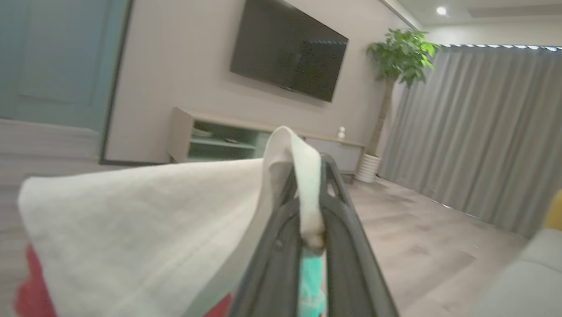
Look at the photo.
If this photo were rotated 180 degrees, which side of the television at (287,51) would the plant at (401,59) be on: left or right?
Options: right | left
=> left
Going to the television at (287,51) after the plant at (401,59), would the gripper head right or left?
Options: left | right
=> left
